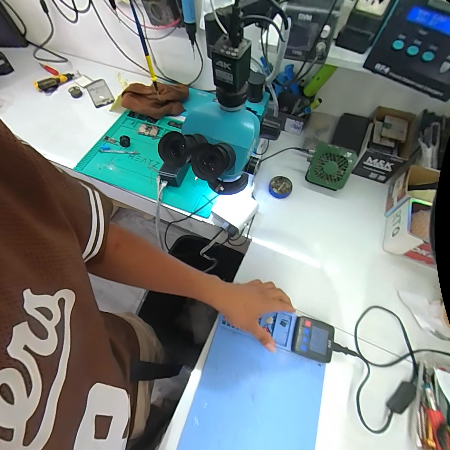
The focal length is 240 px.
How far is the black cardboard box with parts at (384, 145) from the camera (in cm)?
65.2
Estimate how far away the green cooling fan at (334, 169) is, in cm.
60.1
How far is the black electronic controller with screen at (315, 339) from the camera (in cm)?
45.9
